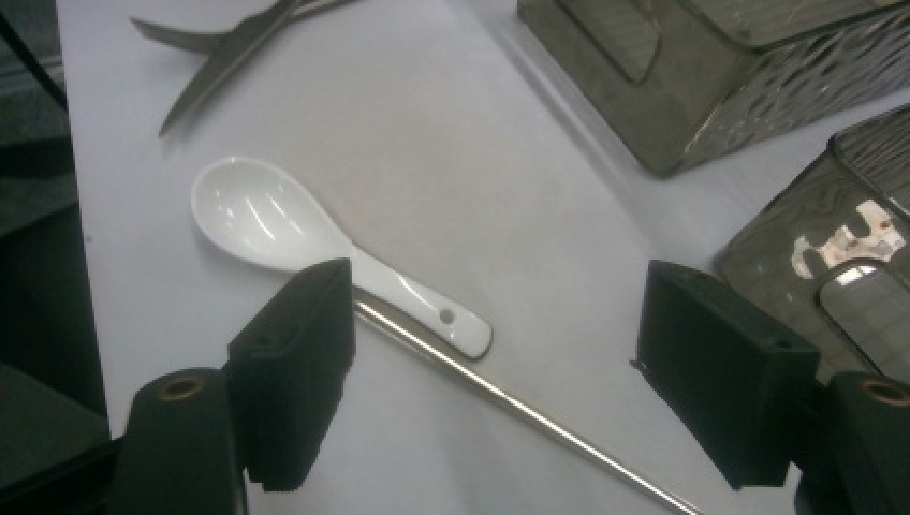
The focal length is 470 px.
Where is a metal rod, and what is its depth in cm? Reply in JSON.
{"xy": [389, 322], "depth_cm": 18.9}
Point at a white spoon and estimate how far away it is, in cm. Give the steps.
Location: (260, 215)
Endpoints: (195, 181), (490, 329)
Span in pixels = √((490 - 195)² + (329 - 181)²) = 330 px
Actual span ≈ 13.3 cm
Distance from the camera = focal length · actual span / span in pixels = 470 · 13.3 / 330 = 18.9 cm
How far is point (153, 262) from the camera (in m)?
0.194
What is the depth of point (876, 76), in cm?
24.6
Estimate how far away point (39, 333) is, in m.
0.228
